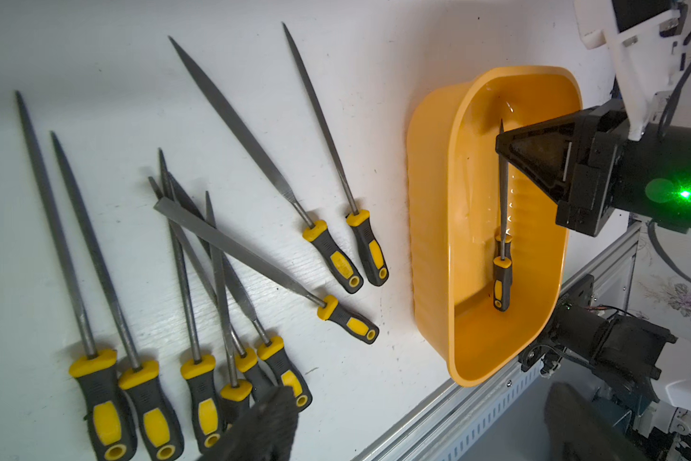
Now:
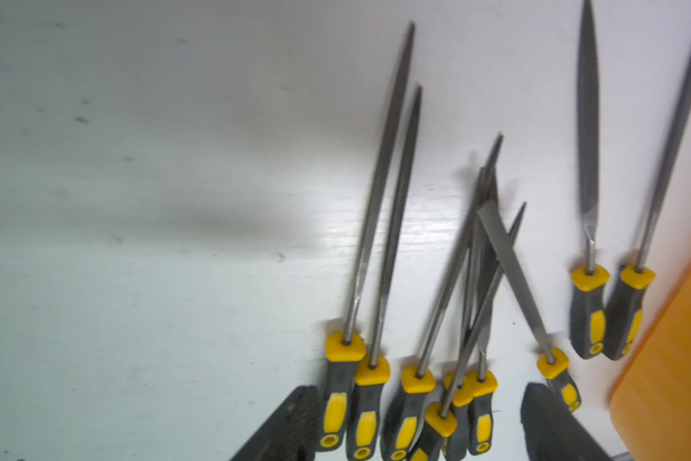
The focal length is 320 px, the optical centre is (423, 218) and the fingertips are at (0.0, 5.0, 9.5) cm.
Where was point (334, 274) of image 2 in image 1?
[50, 302]
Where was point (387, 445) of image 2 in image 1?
[196, 436]
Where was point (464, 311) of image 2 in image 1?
[214, 294]
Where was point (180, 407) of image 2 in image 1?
out of view
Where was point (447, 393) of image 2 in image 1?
[230, 365]
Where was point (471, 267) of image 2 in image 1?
[196, 255]
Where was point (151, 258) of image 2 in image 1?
out of view
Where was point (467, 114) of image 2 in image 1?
[116, 143]
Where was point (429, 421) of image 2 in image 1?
[224, 395]
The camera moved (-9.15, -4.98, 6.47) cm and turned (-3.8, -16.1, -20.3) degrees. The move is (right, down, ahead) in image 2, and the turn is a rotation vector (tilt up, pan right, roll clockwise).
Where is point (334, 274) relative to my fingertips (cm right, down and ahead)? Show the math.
In image 1: (50, 302)
Lens distortion: small
With the camera's turn undone = (50, 302) rotated by (3.8, 16.1, 20.3) degrees = (212, 174)
Disparity in x = 212 − 334 = -122 px
Pixels from centre = 212 − 423 = -211 px
Depth = (focal length × move right − pixels from centre × move ahead) ÷ disparity = (320 × (-9.15) − (-211) × 6.47) ÷ (-122) = (-2928 − (-1365.17)) ÷ (-122) = -1562.83 ÷ (-122) = 12.8 cm
Right of the camera = (x − centre x) × depth ÷ focal length = (334 − 423) × 12.8 ÷ 320 = -3.6 cm
Down from the camera = (y − centre y) × depth ÷ focal length = (274 − 218) × 12.8 ÷ 320 = 2.2 cm
From the fingertips = (right, down, depth) − fingertips = (-3.6, 2.2, 12.8) − (0.0, 5.0, 9.5) = (-3.6, -2.8, 3.3) cm
Would closing now pinch that exact spot? no
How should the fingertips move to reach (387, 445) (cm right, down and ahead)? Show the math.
In image 1: (196, 436)
Lens distortion: small
With the camera's turn undone = (196, 436) rotated by (3.8, 16.1, 20.3) degrees = (270, 316)
Disparity in y = 316 − 445 = -129 px
Pixels from centre = 316 − 218 = 98 px
Depth = (focal length × move down − pixels from centre × move ahead) ÷ disparity = (320 × (-4.98) − 98 × 6.47) ÷ (-129) = (-1593.6 − 634.06) ÷ (-129) = -2227.66 ÷ (-129) = 17.3 cm
Right of the camera ≈ -2.0 cm
Down from the camera ≈ 11.5 cm
From the fingertips = (right, down, depth) − fingertips = (-2.0, 11.5, 17.3) − (0.0, 5.0, 9.5) = (-2.0, 6.5, 7.8) cm
Would closing now pinch that exact spot? no
